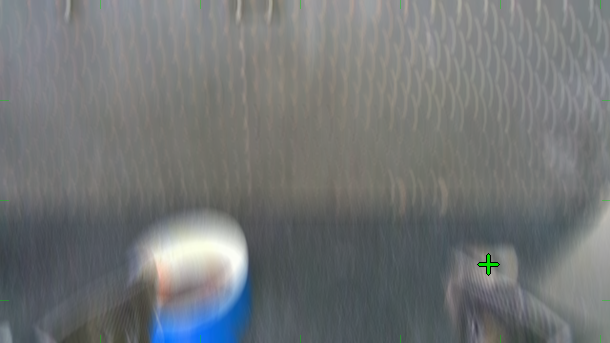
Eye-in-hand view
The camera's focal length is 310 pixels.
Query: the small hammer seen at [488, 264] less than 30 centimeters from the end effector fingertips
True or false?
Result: true
